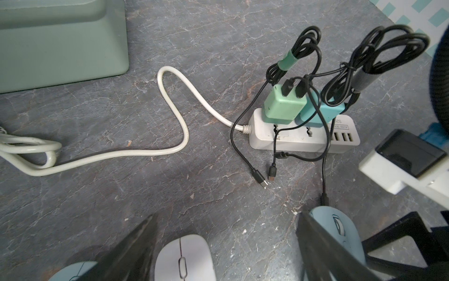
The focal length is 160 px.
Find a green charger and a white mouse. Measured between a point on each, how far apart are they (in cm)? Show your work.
Green charger: pixel (286, 101), depth ≈ 18.0 cm
White mouse: pixel (184, 262), depth ≈ 15.4 cm
Gap in the image plane ≈ 18.9 cm
Depth gap = 18.0 − 15.4 = 2.6 cm
Straight-line distance = √(gap in the image plane² + depth gap²) = √(18.9² + 2.6²) = 19.1 cm
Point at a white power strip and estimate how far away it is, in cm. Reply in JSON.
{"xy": [306, 138], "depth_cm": 21.6}
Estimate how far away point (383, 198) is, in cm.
22.6
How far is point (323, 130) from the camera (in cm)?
22.5
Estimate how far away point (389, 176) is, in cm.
13.1
